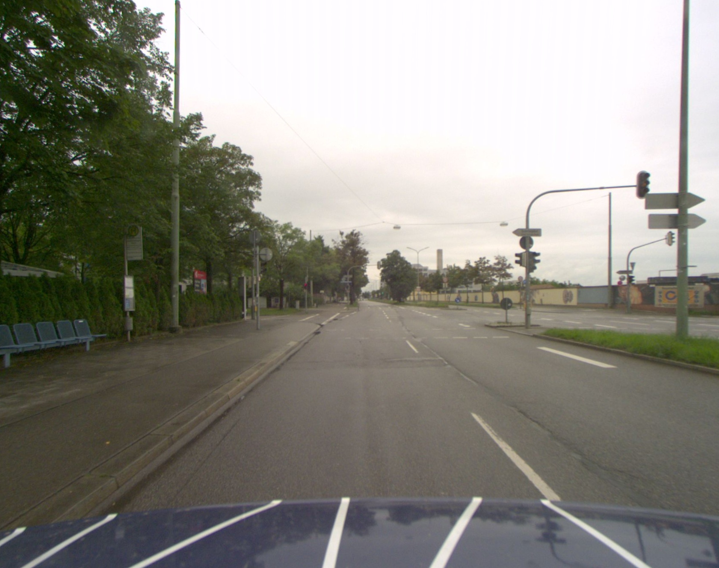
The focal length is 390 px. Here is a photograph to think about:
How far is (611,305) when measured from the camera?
38.8 m

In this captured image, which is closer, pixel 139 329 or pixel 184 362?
pixel 184 362

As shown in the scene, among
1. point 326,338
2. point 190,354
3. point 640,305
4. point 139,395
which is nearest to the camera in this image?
point 139,395

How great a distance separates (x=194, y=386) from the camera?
688cm

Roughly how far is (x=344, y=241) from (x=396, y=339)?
2116 inches

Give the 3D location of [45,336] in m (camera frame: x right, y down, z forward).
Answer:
(-6.83, 1.14, 8.17)

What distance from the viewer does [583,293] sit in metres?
44.1

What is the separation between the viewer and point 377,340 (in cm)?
1432

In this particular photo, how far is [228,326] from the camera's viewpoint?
1939cm

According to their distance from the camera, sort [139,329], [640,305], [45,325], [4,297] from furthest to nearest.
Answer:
[640,305] > [139,329] > [45,325] > [4,297]

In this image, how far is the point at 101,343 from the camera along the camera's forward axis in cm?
1058

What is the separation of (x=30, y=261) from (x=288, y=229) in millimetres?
21716

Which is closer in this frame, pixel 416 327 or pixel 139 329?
pixel 139 329

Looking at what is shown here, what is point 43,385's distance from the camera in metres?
6.53

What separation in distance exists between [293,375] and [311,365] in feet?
3.68

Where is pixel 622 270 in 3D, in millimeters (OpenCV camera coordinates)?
(21896, -1076, 33476)

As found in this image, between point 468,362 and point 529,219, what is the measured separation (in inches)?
374

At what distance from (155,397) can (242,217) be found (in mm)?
14317

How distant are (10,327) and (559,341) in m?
13.7

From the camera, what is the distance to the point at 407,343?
1340 centimetres

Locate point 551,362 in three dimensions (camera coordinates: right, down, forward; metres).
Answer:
(4.46, 1.84, 9.20)

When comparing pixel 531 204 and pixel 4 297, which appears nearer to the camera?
pixel 4 297

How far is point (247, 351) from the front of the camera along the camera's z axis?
11.3 meters
